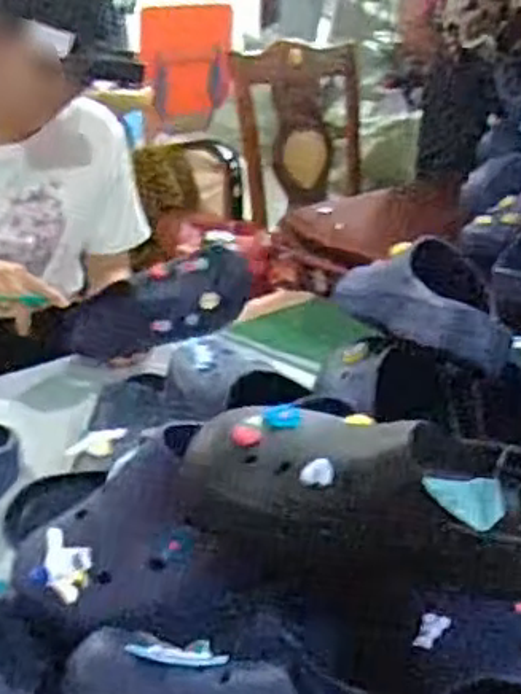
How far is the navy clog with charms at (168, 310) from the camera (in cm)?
118.4
